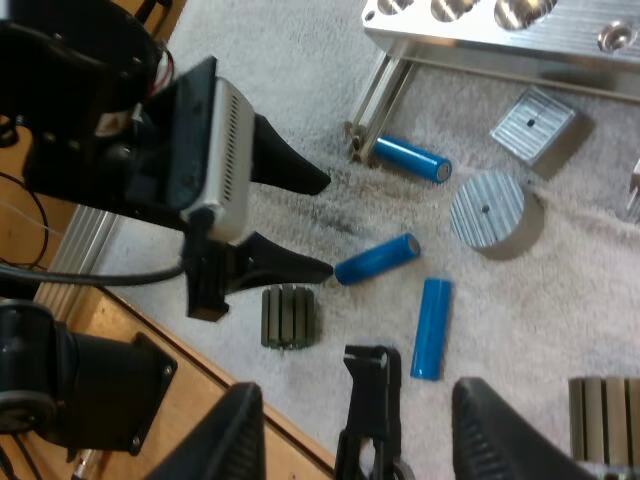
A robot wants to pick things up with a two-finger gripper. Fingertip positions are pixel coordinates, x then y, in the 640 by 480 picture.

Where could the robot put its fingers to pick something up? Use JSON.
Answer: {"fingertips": [[503, 110], [580, 181]]}

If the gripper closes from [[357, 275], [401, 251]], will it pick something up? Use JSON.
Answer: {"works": false, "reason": "too_narrow"}

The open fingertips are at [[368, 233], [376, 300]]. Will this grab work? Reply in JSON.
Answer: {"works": true}

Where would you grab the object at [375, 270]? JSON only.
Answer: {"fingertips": [[375, 239], [382, 288]]}

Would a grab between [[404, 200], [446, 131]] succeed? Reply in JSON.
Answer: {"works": true}

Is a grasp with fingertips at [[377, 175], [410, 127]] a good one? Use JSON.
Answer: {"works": true}

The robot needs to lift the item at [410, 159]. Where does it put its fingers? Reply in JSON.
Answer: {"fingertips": [[399, 184], [426, 137]]}

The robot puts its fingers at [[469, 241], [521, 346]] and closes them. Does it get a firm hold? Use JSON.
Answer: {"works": false, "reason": "finger_hits_object"}

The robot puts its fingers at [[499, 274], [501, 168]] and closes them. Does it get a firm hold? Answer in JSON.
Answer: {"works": true}

